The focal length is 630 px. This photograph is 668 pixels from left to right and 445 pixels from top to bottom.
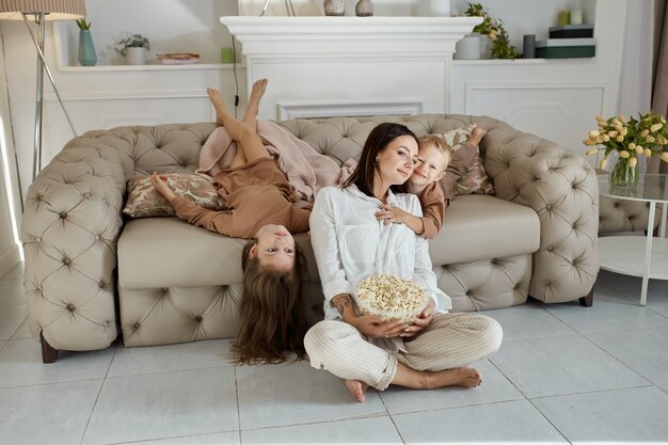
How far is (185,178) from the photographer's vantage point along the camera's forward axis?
2479 millimetres

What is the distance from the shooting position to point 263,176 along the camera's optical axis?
2.54 m

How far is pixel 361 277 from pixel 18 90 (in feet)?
8.43

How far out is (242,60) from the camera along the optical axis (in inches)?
148

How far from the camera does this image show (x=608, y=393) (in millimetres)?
1872

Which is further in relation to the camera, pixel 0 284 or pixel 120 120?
pixel 120 120

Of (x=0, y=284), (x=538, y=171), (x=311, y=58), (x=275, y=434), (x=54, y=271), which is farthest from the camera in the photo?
(x=311, y=58)

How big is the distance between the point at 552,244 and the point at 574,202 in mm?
186

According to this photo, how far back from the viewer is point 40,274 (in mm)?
2055

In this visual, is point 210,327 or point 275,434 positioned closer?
point 275,434

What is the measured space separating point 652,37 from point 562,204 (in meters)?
2.09

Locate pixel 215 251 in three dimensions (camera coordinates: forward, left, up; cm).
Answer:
(215, 40, -10)

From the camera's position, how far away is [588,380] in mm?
1952

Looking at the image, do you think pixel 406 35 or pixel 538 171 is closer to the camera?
pixel 538 171

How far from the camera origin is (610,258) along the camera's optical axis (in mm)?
2723

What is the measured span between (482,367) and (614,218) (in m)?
1.51

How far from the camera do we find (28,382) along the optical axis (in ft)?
6.55

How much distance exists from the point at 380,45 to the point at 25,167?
215cm

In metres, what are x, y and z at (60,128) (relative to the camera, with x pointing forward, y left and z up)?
(3.64, 1.58, 0.54)

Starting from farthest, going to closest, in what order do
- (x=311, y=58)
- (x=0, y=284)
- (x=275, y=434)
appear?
(x=311, y=58), (x=0, y=284), (x=275, y=434)

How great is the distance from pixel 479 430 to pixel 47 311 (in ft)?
4.60

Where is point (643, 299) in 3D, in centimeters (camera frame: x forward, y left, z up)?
(257, -126, -31)

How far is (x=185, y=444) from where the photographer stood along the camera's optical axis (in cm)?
165
